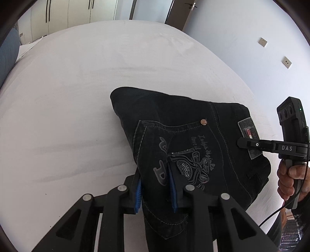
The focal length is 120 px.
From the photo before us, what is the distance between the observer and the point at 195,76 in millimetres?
275

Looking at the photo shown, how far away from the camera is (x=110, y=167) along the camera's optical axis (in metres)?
0.135

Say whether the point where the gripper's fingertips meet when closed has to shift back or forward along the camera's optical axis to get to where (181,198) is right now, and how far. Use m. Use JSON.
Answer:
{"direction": "back", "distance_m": 0.061}

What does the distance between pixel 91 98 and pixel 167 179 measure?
0.564 ft

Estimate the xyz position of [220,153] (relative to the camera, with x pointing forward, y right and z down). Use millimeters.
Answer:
(172, 109, 32)

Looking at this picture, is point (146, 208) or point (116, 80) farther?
point (116, 80)

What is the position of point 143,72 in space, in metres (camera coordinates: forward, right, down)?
(0.233, -0.024, -0.131)

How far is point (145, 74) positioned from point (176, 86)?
0.070 meters

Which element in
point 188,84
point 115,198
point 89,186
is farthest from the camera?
point 188,84

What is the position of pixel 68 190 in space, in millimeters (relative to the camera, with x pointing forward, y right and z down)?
(108, -107, 71)

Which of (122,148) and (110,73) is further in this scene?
(110,73)

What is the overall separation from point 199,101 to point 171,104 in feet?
0.206

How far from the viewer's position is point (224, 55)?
105.2 cm

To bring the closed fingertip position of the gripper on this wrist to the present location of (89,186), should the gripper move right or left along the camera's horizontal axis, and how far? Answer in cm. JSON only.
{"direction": "left", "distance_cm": 7.8}

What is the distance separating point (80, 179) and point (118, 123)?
93mm

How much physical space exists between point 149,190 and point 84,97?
0.180 metres

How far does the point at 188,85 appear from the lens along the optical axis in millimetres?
243

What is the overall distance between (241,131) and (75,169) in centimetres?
28.7

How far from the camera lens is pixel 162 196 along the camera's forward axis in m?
0.094

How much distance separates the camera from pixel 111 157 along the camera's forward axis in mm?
141

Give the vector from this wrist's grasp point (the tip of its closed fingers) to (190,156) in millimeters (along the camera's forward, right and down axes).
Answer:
(18, 47, -5)

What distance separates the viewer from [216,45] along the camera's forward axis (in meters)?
1.094

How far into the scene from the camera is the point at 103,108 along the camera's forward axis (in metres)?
0.172

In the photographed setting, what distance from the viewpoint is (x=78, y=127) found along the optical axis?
0.485ft

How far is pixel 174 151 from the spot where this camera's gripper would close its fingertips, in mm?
32

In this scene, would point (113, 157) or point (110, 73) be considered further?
point (110, 73)

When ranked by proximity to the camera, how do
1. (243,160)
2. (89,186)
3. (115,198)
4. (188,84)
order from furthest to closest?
(188,84) > (243,160) > (89,186) > (115,198)
